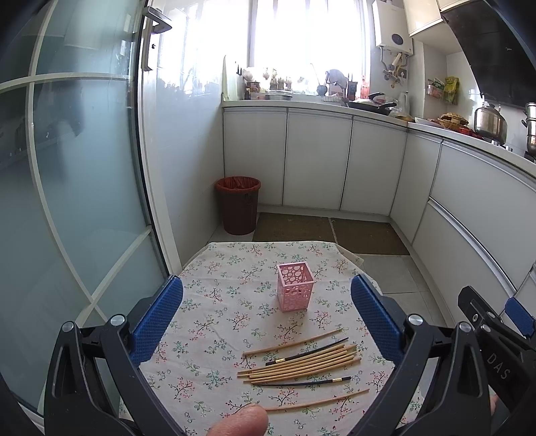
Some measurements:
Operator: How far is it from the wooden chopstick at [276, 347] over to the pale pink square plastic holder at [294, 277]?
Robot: approximately 0.183 metres
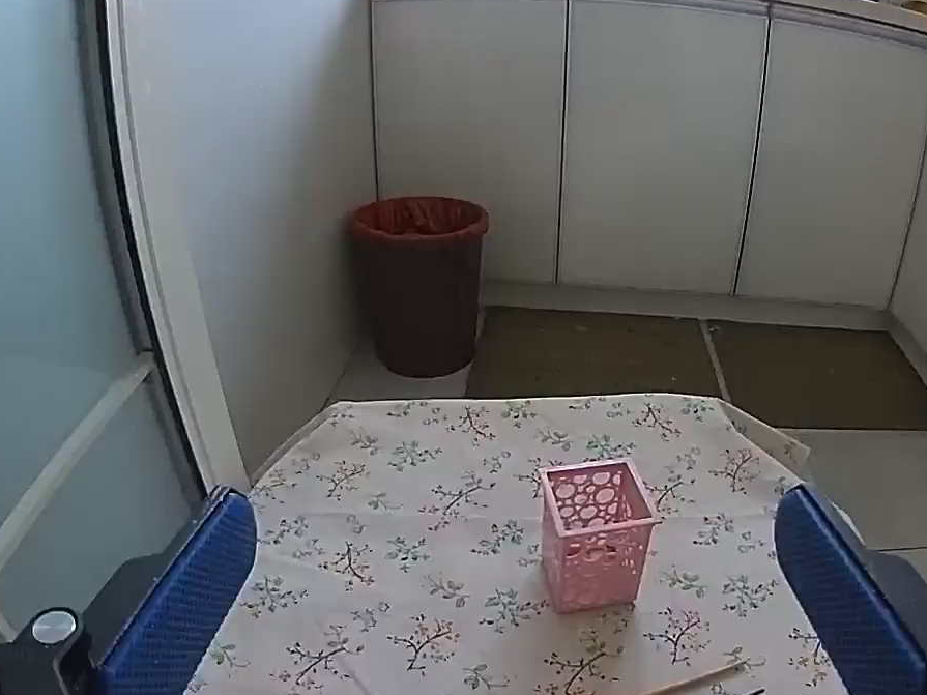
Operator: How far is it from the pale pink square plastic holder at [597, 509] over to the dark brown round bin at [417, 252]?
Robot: approximately 0.700 metres
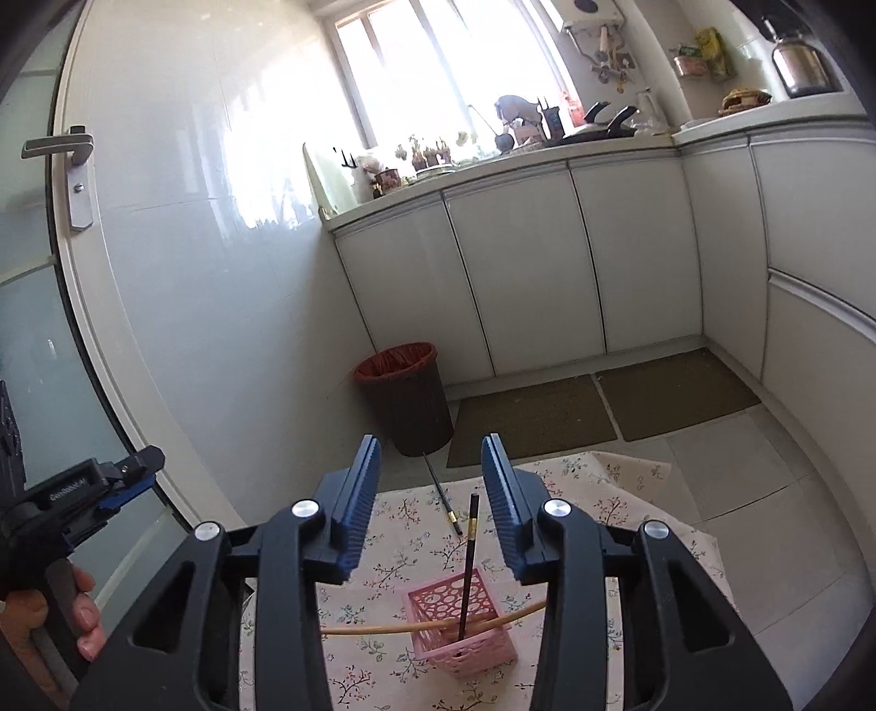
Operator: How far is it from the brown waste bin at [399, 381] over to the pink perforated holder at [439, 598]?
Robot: approximately 0.693 metres
